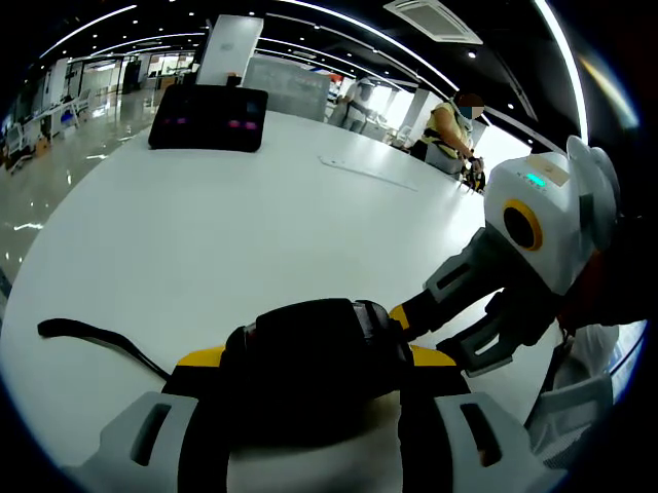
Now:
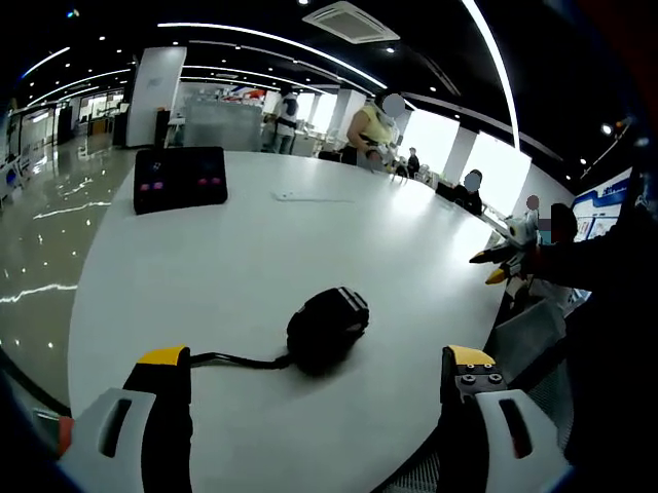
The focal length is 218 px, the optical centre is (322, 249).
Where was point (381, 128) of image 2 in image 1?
[458, 130]
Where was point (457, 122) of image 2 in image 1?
[529, 148]
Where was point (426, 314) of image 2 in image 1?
hidden
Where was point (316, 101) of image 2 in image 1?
[392, 96]
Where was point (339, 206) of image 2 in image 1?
[398, 191]
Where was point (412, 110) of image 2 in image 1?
[487, 125]
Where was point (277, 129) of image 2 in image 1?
[348, 112]
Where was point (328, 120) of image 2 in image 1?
[402, 117]
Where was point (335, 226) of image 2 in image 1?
[388, 209]
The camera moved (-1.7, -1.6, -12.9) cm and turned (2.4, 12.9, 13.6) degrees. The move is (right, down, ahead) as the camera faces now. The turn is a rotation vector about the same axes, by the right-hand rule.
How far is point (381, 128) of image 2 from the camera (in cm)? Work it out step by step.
In image 1: (458, 130)
Lens distortion: too large to triangulate
Estimated depth: about 148.4 cm
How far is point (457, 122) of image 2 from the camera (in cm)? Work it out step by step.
In image 1: (529, 148)
Lens distortion: too large to triangulate
Estimated depth: about 435.1 cm
